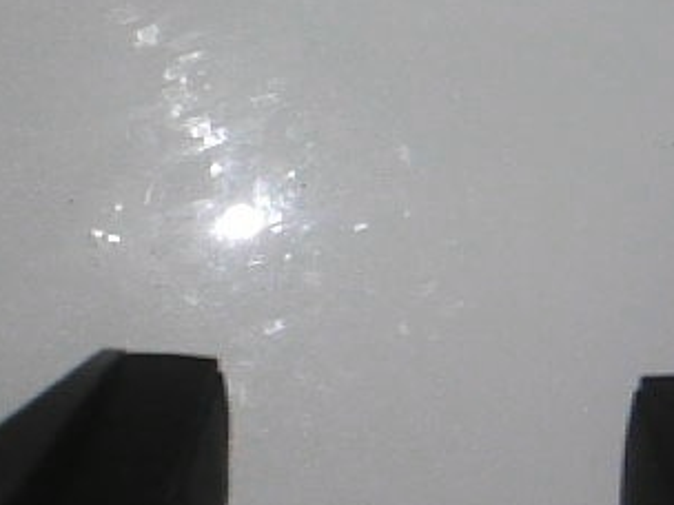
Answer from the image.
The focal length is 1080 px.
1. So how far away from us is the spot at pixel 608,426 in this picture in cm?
37.3cm
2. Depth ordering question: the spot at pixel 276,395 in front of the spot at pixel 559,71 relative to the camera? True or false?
True
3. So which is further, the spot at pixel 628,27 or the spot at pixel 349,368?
The spot at pixel 628,27
